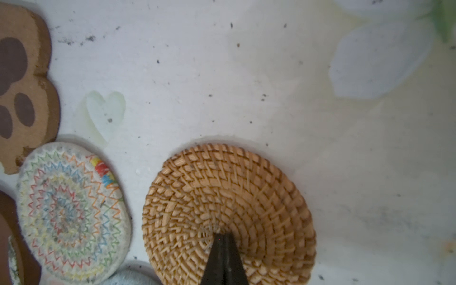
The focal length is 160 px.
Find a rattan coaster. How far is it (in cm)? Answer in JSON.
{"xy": [219, 189], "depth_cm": 9.3}
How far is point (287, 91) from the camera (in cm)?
8.6
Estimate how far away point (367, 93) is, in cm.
7.9
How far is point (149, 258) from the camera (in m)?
0.110
